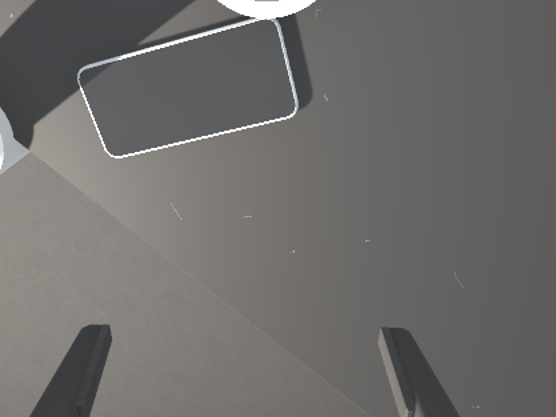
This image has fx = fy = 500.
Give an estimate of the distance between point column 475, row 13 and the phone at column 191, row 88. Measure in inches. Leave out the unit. 8.0
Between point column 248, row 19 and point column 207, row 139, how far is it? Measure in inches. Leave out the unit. 3.8
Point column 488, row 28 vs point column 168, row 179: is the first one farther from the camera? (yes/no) No
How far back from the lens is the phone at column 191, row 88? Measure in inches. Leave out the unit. 14.5
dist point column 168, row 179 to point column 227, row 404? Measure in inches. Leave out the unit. 54.3
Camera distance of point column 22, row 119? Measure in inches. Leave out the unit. 15.3
